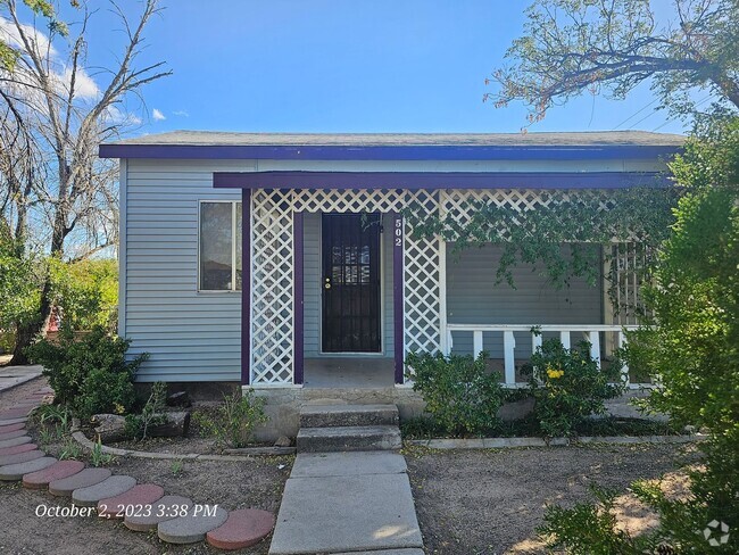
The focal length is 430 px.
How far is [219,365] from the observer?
19.3 ft

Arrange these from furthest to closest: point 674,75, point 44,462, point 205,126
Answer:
point 205,126 → point 674,75 → point 44,462

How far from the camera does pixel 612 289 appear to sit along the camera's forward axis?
5.25 meters

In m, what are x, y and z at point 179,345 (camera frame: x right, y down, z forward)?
(-2.57, 0.91, 5.86)

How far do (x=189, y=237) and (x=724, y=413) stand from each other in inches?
230

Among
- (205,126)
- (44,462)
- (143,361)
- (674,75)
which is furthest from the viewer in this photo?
(205,126)

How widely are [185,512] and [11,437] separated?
285 centimetres

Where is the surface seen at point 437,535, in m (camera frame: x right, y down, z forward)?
(0.40, 1.54, 2.59)

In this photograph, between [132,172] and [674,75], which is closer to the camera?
[674,75]

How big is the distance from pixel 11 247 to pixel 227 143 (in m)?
5.31

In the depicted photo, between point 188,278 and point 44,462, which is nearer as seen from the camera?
point 44,462

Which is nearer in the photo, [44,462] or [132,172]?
[44,462]

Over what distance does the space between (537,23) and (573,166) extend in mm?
1771

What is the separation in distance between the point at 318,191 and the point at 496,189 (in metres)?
1.84

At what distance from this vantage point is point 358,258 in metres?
6.57

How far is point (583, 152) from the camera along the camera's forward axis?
538cm

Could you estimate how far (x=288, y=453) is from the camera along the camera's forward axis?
4.00 metres

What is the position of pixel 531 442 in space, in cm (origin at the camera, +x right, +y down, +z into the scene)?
(149, 152, 399)

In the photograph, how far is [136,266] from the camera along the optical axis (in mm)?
5848

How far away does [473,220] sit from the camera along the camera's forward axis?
447 cm

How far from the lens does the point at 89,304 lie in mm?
9000

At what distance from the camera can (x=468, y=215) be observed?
15.0 ft

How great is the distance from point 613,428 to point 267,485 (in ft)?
10.9
